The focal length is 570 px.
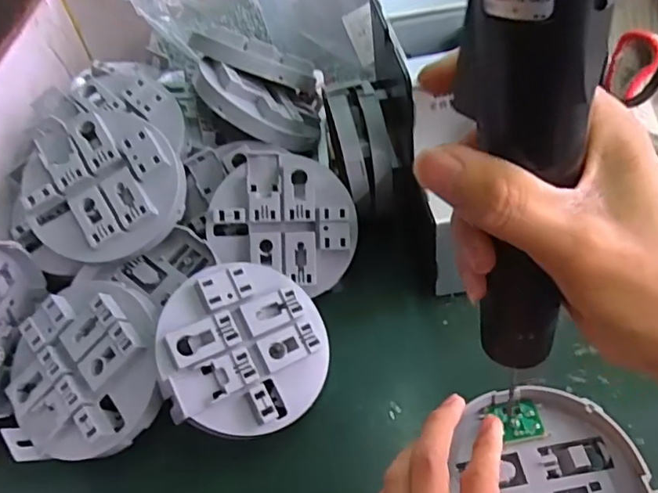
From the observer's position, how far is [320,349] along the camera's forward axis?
0.354m

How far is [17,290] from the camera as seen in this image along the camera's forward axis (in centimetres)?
39.5

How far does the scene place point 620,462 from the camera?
0.288 m

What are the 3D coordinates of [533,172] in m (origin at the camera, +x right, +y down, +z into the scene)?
(0.067, -0.024, 0.183)

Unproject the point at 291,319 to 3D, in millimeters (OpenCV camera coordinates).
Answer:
(-23, 46, 354)

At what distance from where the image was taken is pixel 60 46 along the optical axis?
1.844 ft

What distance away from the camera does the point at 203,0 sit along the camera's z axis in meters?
0.537

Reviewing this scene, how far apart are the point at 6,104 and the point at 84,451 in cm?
27.6

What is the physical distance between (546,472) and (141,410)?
0.743 ft

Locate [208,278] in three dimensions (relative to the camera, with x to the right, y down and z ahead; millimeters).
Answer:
(-72, 19, 342)

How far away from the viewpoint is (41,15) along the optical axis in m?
0.537

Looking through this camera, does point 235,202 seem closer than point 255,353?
No

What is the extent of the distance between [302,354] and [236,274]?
63 mm

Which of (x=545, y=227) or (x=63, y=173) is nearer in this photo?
(x=545, y=227)

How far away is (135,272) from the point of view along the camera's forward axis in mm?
396

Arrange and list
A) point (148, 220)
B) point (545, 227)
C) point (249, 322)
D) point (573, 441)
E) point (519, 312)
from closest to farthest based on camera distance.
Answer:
1. point (545, 227)
2. point (519, 312)
3. point (573, 441)
4. point (249, 322)
5. point (148, 220)

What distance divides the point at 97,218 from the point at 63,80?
0.234m

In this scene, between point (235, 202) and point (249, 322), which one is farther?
point (235, 202)

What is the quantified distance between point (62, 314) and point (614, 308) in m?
0.309

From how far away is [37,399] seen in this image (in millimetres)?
347

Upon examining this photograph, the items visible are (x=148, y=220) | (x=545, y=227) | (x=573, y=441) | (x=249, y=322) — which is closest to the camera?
(x=545, y=227)

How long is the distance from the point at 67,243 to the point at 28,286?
0.049 metres

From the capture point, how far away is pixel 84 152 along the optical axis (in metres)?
0.389
